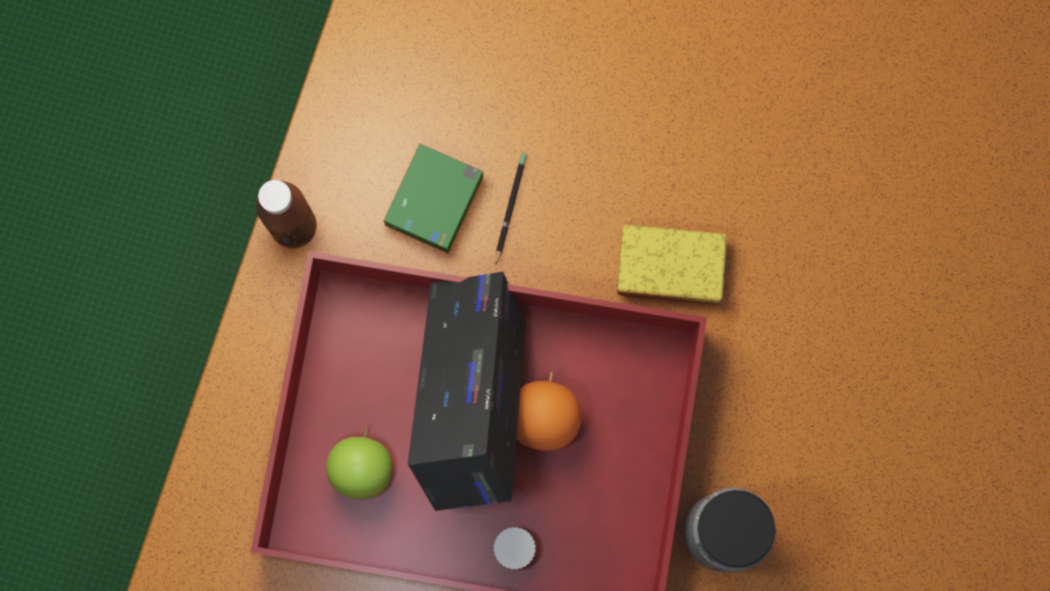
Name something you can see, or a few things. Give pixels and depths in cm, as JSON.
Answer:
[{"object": "bottle", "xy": [285, 214], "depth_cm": 173.7}, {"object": "sponge", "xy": [672, 264], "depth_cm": 182.3}]

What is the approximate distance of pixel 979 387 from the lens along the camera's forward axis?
1831mm

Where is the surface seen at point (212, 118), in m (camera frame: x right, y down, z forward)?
(-0.467, -0.264, 2.684)

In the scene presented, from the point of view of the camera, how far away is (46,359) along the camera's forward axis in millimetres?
2625

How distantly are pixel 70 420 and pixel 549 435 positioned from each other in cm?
109.7

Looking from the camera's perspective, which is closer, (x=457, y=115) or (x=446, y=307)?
(x=446, y=307)

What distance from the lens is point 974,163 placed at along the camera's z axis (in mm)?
1869

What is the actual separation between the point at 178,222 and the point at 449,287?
39.17 inches

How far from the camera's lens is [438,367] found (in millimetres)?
1705

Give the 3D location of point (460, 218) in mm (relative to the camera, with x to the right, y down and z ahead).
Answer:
(-66, -78, 1831)

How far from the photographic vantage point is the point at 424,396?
168.5 cm

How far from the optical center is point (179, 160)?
2673 millimetres

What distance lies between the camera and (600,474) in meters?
1.814

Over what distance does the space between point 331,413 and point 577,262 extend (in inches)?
11.65

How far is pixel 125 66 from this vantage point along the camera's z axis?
269.6 cm

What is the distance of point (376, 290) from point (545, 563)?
32.7cm
